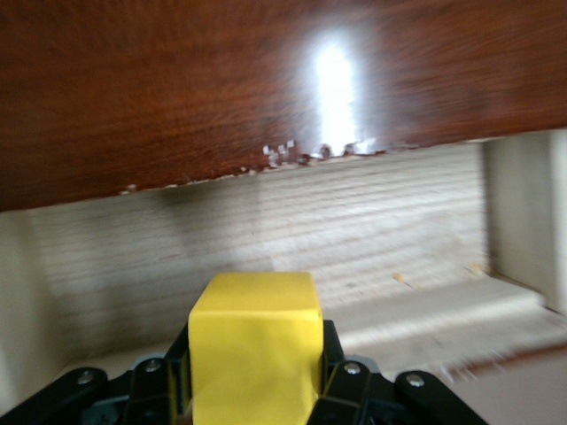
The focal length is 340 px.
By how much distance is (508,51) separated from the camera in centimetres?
14.6

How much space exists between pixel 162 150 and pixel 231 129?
28 millimetres

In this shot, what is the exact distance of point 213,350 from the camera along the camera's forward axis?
128mm

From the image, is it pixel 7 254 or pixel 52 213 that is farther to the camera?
pixel 52 213

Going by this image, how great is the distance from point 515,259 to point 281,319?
0.191 meters

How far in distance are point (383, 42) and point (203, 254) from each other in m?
0.163

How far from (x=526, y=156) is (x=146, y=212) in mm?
243

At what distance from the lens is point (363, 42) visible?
13.9cm

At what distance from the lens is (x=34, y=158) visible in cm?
12.9

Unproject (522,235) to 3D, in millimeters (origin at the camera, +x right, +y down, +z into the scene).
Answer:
(156, 14, 224)

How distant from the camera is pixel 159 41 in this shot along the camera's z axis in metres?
0.130

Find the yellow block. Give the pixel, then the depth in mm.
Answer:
(255, 350), 129 mm

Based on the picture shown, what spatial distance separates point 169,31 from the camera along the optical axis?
0.426 ft

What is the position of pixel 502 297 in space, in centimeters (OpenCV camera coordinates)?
(14.4, 5.5, 22.5)

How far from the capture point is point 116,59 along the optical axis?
5.08 inches

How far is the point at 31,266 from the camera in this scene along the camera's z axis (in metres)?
0.207

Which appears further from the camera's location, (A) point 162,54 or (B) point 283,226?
(B) point 283,226

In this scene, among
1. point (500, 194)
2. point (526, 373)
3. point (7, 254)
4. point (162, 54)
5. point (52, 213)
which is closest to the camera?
point (162, 54)
